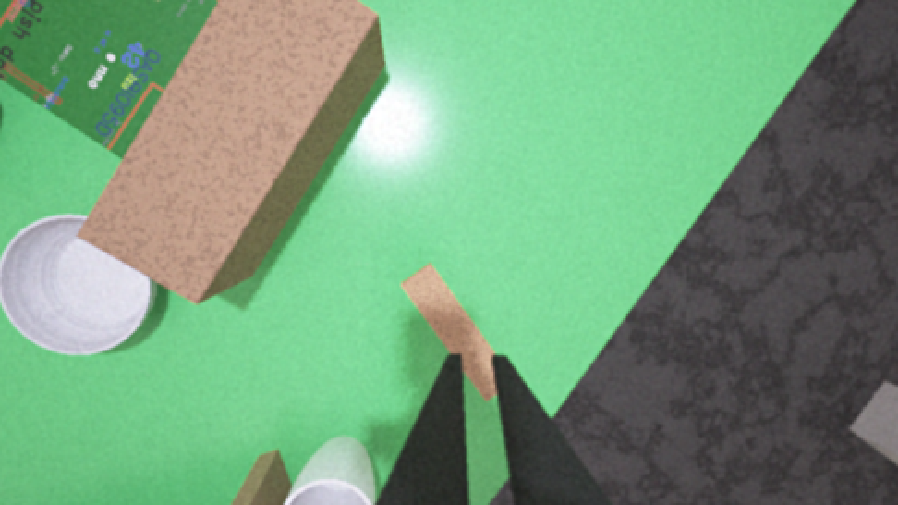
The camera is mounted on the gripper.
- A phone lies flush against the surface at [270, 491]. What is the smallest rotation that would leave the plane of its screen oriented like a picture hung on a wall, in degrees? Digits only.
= 0
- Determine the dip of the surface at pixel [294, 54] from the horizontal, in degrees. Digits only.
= 0
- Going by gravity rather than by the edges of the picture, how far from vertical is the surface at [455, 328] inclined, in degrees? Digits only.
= 90
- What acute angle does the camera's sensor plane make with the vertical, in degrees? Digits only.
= 80
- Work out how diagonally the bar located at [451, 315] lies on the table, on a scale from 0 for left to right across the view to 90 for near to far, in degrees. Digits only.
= 55
